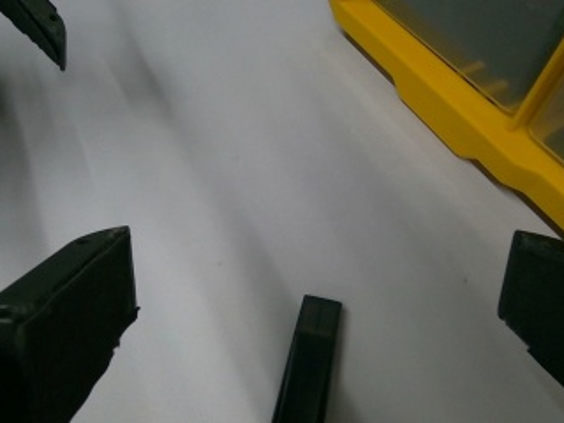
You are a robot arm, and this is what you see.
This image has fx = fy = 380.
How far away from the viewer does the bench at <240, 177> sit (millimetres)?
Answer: It's about 200 mm away.
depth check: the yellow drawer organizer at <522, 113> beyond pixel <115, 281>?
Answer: yes
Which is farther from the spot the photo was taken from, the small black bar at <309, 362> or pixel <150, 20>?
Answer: Pixel <150, 20>.
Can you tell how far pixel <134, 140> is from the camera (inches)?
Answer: 8.6 in.
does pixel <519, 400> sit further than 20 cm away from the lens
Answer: no
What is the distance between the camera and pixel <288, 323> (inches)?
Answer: It's roughly 6.3 in from the lens.
